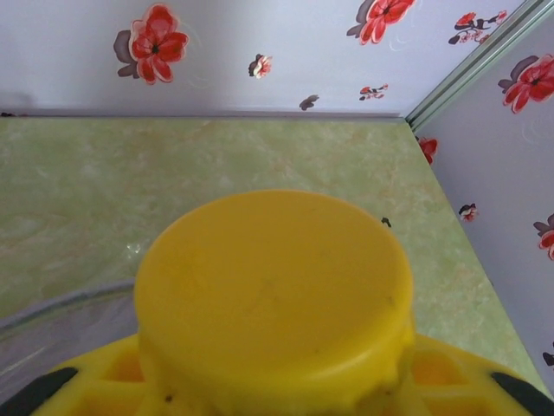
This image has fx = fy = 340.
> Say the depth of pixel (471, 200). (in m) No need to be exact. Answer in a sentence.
Pixel (471, 200) has a depth from the camera of 0.73 metres.
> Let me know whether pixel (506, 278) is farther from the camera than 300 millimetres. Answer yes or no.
Yes.
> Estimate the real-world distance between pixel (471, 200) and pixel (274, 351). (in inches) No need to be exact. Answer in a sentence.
The straight-line distance between pixel (471, 200) and pixel (274, 351) is 31 inches.
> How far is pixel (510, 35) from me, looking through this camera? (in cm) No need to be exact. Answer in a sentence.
Pixel (510, 35) has a depth from the camera of 61 centimetres.
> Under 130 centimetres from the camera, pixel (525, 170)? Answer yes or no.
Yes.
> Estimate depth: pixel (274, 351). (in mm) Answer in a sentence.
Measured from the camera, pixel (274, 351) is 52 millimetres away.
